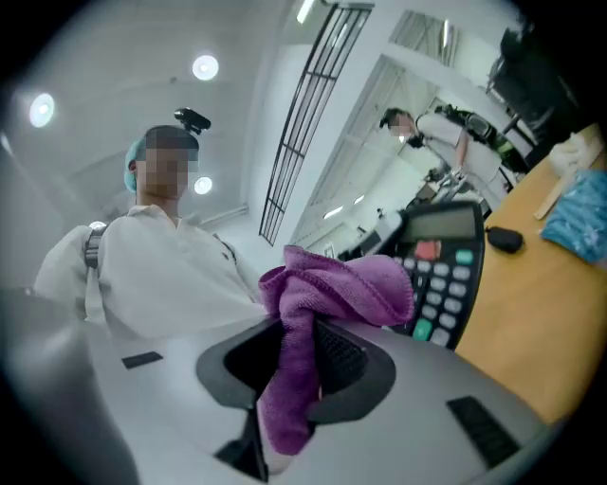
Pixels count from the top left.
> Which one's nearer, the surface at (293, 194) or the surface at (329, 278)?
the surface at (329, 278)
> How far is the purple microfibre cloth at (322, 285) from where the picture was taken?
about 0.10 m
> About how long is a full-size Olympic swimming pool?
50 metres
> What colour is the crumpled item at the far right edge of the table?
The crumpled item is blue.
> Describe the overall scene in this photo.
A fisheye view shows a gripper holding a piece of fabric beside a wooden table with a calculator and a few other items on it. A person in a white top and a head covering stands on the left, and another person in white is bending forward in the background. The room is bright, with white walls, ceiling lights and a barred window.
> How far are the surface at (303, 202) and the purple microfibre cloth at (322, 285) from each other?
about 2.91 m
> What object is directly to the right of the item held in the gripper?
A calculator
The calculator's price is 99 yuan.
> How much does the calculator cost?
99 yuan
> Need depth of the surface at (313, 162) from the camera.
about 2.32 m
